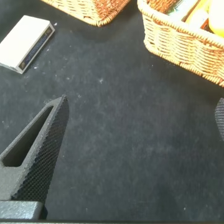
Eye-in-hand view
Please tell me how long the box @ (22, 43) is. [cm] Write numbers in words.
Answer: ten centimetres
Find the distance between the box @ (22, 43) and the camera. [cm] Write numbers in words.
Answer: thirty-one centimetres
